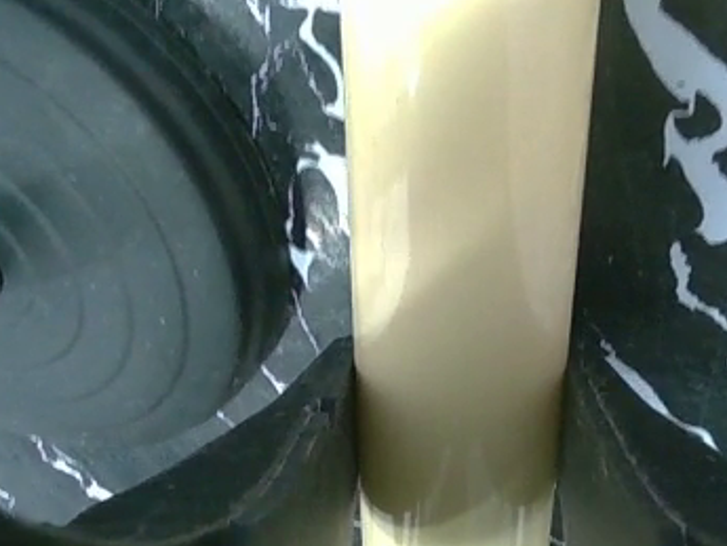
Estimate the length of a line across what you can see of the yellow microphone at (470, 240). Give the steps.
Actual size ≈ 3.1 cm
Edge pixels: (350, 240), (578, 240)
Apparent size = 578 − 350 = 228 px
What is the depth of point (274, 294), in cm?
15.4
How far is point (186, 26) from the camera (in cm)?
13.3
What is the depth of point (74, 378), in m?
0.16
